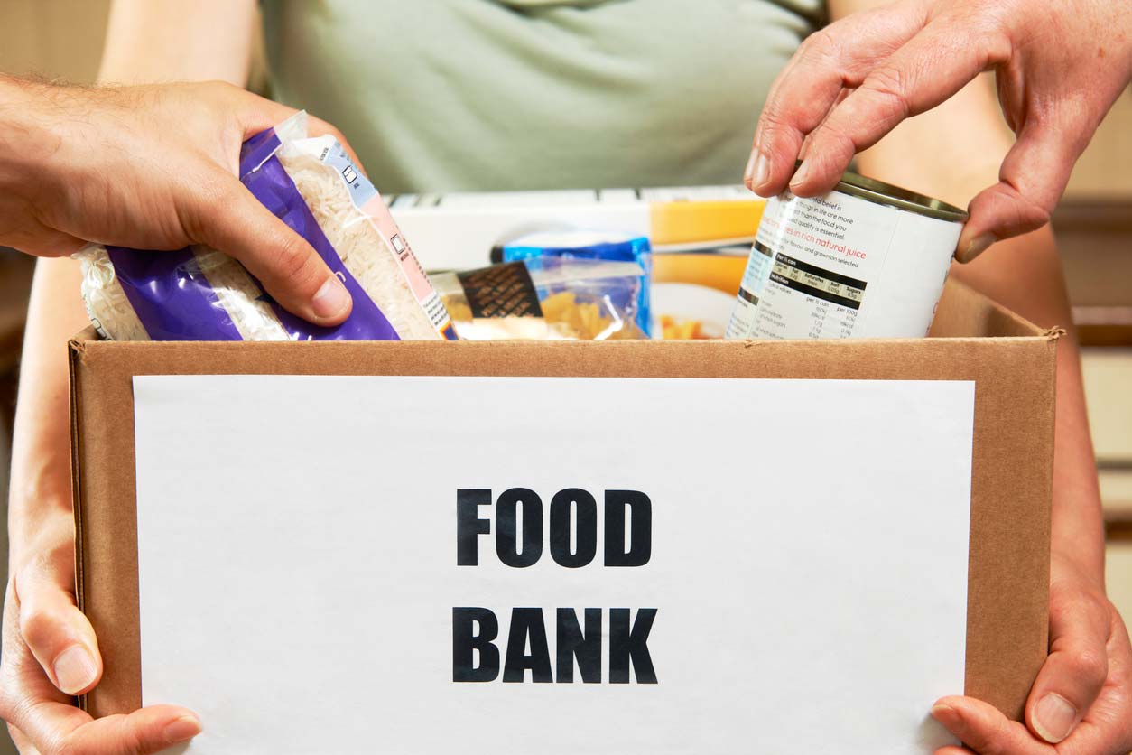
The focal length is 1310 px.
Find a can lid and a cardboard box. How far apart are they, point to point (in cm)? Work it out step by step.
Can lid: at (899, 198), depth ≈ 69.1 cm
Cardboard box: at (940, 357), depth ≈ 64.7 cm
Offset in the image plane ≈ 8.5 cm
Depth offset = 69.1 − 64.7 = 4.4 cm
Distance = √(offset in the image plane² + depth offset²) = √(8.5² + 4.4²) = 9.6 cm
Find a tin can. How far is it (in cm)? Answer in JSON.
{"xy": [848, 264], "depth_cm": 69.8}
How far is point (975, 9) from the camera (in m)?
0.73
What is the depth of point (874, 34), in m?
0.75
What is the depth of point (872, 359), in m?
0.65
